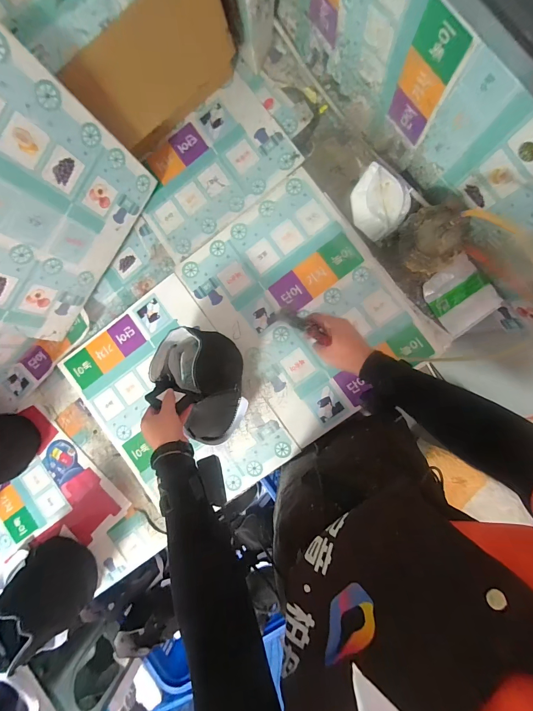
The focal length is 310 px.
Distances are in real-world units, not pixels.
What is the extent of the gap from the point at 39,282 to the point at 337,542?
0.745 meters

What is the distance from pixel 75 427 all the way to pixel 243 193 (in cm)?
74.5

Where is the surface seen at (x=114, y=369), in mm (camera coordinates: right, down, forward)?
(-390, 36, 803)

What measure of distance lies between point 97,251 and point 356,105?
2.195ft

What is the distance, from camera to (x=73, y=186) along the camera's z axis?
61.0 centimetres

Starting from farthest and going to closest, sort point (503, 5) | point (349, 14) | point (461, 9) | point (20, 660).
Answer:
point (20, 660) > point (349, 14) > point (461, 9) > point (503, 5)

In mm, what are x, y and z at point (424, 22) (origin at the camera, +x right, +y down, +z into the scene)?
(228, -481, 452)

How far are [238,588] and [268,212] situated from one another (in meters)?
0.726

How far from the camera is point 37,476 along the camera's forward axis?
2.799 feet

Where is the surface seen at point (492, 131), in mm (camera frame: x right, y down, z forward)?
(340, -338, 472)

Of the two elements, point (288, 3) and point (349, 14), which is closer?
point (349, 14)

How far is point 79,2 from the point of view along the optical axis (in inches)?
18.76

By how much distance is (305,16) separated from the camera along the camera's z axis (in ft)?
2.127

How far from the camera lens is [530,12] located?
1.139ft

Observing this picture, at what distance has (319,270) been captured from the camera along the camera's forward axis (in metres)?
0.734

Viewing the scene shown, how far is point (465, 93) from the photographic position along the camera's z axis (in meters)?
0.465

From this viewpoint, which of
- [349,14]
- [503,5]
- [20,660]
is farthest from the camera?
[20,660]

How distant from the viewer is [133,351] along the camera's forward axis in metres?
0.796

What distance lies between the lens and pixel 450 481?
1.066m

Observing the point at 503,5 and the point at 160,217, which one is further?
the point at 160,217

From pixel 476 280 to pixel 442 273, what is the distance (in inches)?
2.98

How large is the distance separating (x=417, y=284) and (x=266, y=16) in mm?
656

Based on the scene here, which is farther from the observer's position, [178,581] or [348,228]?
[348,228]
